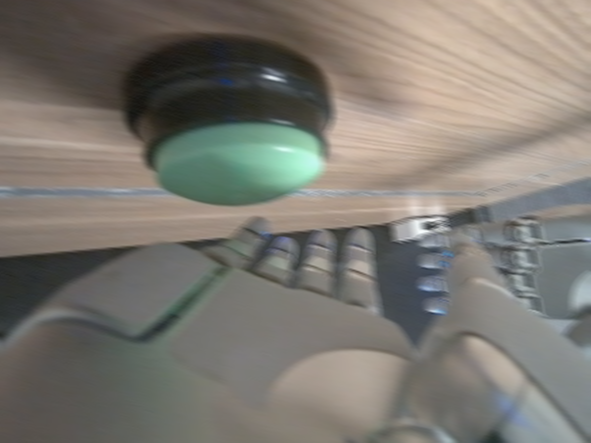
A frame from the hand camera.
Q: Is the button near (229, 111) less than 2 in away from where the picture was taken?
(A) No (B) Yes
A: (A)
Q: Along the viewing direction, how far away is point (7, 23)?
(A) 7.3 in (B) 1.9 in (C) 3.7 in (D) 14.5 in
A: (C)
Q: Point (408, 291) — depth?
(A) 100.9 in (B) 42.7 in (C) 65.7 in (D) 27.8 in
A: (D)
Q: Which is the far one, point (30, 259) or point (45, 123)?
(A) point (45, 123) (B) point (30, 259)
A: (B)
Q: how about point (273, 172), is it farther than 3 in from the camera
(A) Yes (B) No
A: (A)
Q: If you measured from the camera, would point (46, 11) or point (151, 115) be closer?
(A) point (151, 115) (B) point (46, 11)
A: (B)
